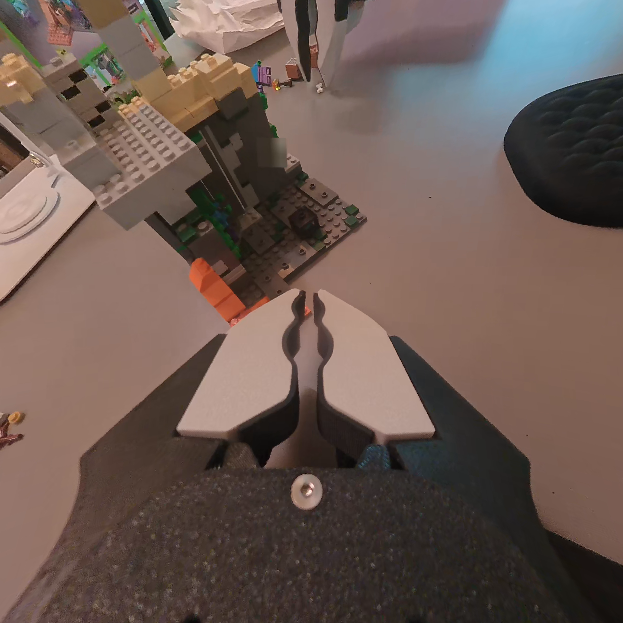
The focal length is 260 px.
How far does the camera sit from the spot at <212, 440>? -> 6.2 centimeters
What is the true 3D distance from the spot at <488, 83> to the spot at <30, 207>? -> 49.3 centimeters
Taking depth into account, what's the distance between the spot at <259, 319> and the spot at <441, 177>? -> 19.2 centimeters
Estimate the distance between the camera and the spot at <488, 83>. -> 24.2 centimeters
